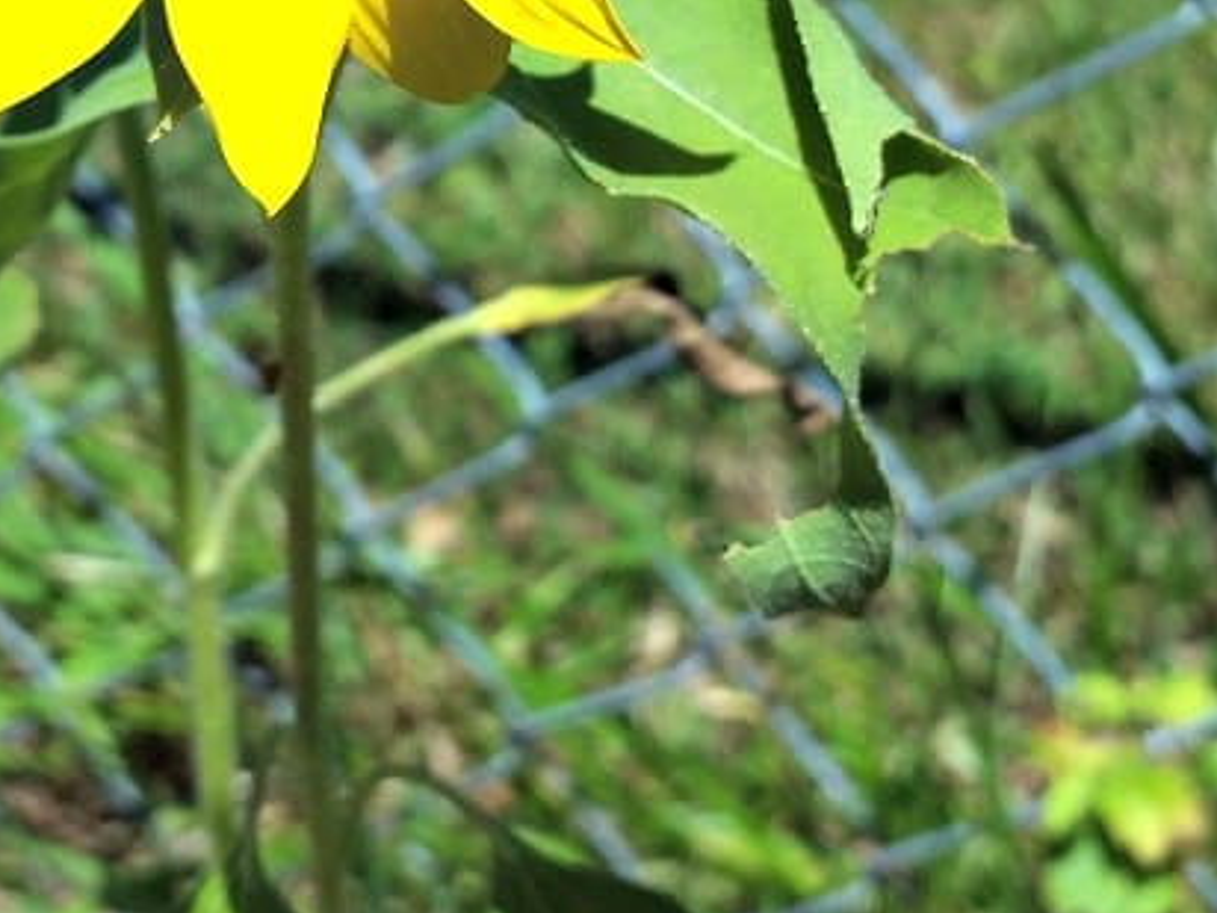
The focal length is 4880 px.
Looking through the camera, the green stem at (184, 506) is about 60.6 centimetres away.
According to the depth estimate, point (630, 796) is 78.5 centimetres from the camera.
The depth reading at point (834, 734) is 79.0 centimetres.
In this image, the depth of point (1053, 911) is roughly 75.1 centimetres.
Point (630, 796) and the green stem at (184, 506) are 20.2 centimetres apart.
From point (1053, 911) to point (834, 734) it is 5.3 centimetres.
